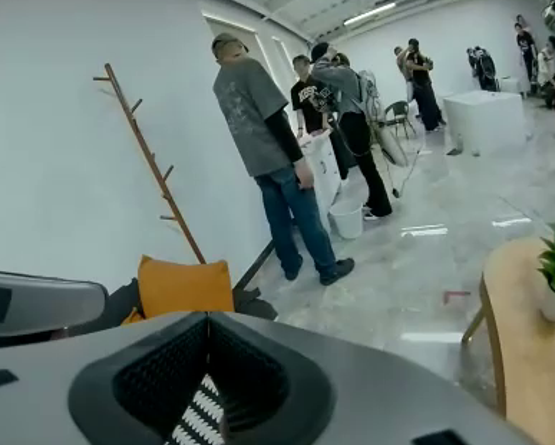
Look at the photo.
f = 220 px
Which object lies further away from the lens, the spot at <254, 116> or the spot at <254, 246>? spot at <254, 246>
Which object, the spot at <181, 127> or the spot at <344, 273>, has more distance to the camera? spot at <344, 273>
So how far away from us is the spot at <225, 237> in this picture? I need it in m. 1.5
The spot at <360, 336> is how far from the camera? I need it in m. 1.0
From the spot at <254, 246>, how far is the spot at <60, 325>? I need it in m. 1.7
